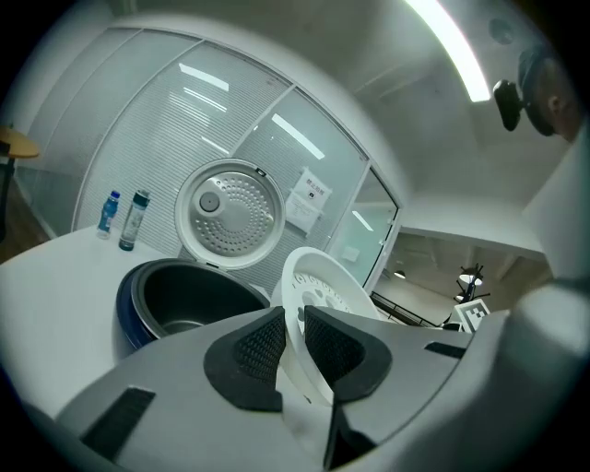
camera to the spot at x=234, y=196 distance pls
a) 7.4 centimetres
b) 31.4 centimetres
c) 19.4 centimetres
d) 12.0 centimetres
b) 31.4 centimetres

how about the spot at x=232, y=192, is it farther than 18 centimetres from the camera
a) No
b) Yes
b) Yes

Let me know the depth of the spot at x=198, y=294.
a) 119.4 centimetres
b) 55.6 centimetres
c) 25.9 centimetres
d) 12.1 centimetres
c) 25.9 centimetres

